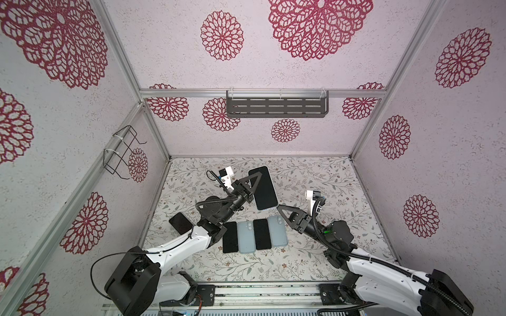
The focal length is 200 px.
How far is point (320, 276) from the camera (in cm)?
80.9
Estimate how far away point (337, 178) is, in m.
1.133
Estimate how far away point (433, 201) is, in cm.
74.3
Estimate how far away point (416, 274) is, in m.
0.466
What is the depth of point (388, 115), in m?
0.965
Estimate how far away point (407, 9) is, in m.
0.719
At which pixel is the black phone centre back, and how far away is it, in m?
(263, 239), 0.889 m
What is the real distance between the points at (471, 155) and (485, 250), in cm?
28.3
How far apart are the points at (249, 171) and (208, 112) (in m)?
0.527
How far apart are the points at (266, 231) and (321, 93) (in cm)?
70.5
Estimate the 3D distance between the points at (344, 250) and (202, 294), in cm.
54.9
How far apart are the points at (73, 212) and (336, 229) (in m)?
0.772
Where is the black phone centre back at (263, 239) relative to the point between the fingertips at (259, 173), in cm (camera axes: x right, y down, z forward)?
2.4, 29.7, 20.9
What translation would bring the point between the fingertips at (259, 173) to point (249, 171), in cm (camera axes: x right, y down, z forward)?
-3.6, -0.9, 0.0
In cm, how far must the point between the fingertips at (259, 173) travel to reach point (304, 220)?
21.3
